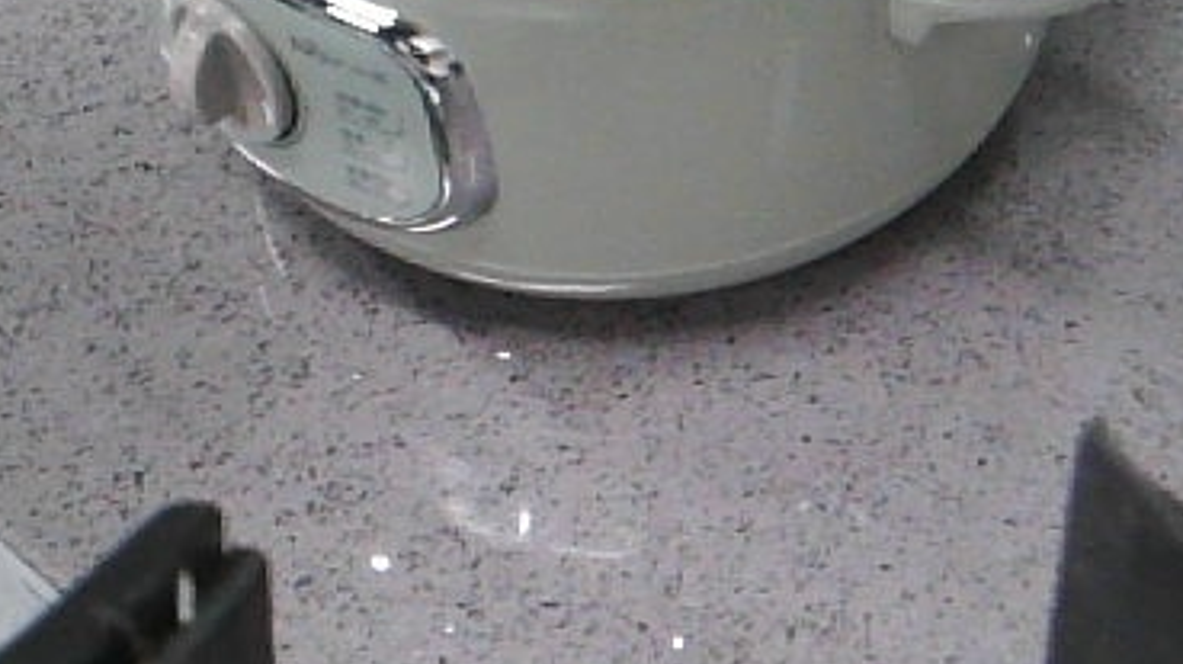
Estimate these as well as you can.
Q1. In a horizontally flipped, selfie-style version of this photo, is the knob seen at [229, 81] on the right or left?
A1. right

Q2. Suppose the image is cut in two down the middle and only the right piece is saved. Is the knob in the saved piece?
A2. no

